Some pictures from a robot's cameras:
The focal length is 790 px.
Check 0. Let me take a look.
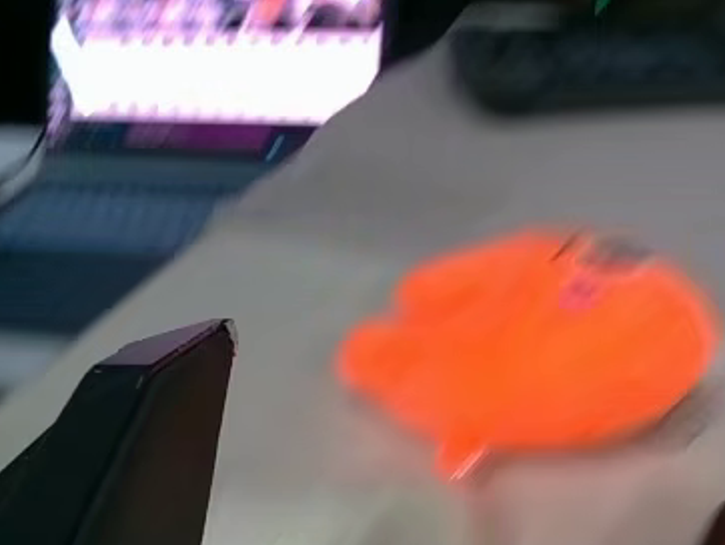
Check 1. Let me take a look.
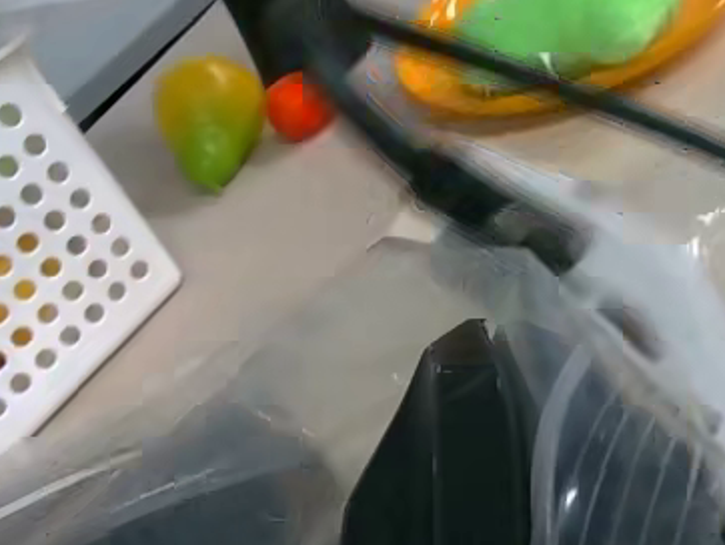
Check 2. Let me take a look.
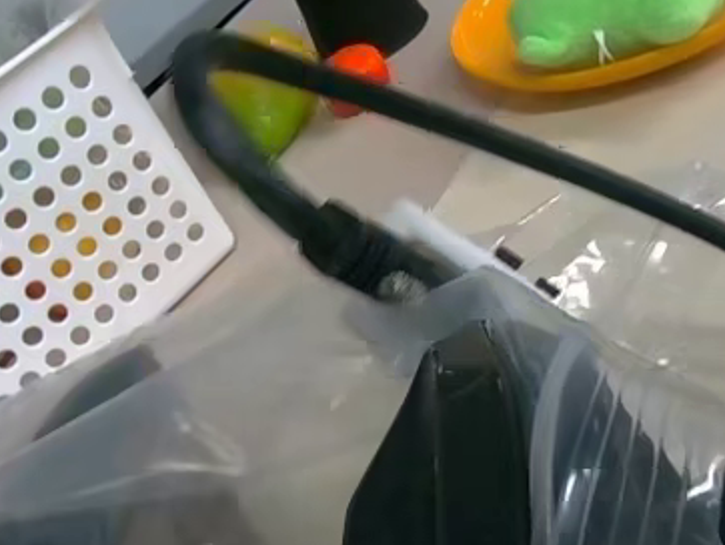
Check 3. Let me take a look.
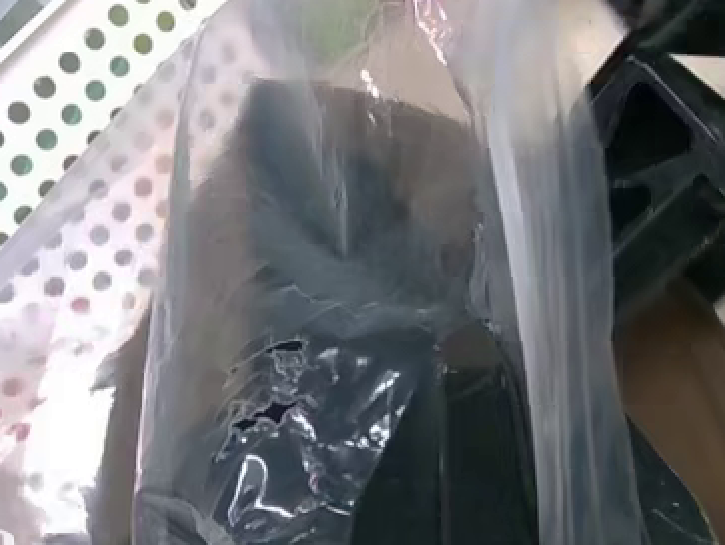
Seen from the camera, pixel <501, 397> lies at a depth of 7.8 cm.
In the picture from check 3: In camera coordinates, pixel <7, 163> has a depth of 35.2 cm.
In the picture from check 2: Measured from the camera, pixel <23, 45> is 36.6 cm away.
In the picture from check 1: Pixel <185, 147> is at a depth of 48.1 cm.
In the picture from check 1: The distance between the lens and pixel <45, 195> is 37.0 cm.
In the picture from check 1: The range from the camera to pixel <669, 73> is 36.1 cm.
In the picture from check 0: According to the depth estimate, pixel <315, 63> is 71.2 cm from the camera.
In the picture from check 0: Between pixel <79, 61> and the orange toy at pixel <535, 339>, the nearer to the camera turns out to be the orange toy at pixel <535, 339>.
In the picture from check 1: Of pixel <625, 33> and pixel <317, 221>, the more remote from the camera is pixel <317, 221>.
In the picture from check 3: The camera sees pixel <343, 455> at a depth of 11.8 cm.
